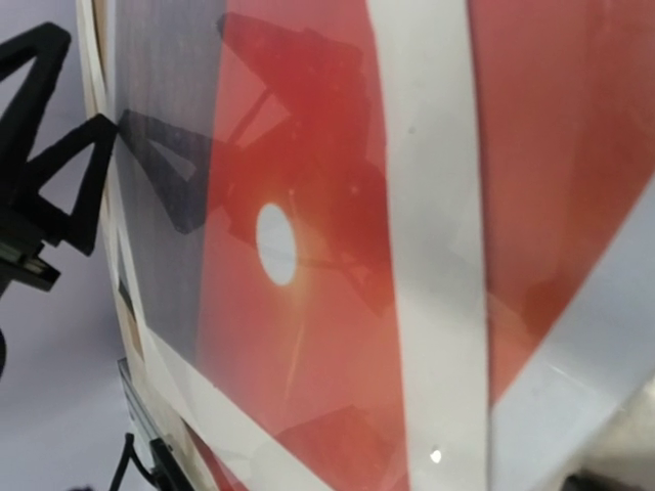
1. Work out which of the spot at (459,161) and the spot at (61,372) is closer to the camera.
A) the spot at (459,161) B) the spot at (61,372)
A
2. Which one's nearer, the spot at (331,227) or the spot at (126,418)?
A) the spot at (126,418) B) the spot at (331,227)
B
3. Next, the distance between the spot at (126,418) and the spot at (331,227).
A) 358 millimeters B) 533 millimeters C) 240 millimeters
B
